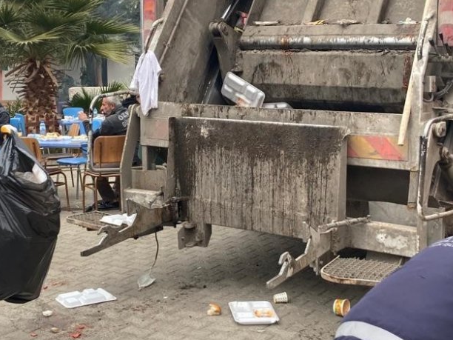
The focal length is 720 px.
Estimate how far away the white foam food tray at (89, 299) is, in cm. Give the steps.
Endpoints: (58, 303), (110, 293)
Real size ≈ 34.6 cm
Size in the image = √((110 − 58)² + (303 − 293)²) = 53 px
Distance from the camera = focal length × real size ÷ size in the image = 720 × 34.6 ÷ 53 = 470.0 cm
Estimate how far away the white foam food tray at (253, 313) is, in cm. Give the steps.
Endpoints: (230, 313), (276, 312)
Real size ≈ 27.2 cm
Size in the image = √((276 − 230)² + (313 − 312)²) = 46 px
Distance from the camera = focal length × real size ÷ size in the image = 720 × 27.2 ÷ 46 = 425.7 cm
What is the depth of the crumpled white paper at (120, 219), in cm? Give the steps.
Endpoints: (99, 221), (135, 219)
Real size ≈ 23.5 cm
Size in the image = √((135 − 99)² + (221 − 219)²) = 36 px
Distance from the camera = focal length × real size ÷ size in the image = 720 × 23.5 ÷ 36 = 470.0 cm
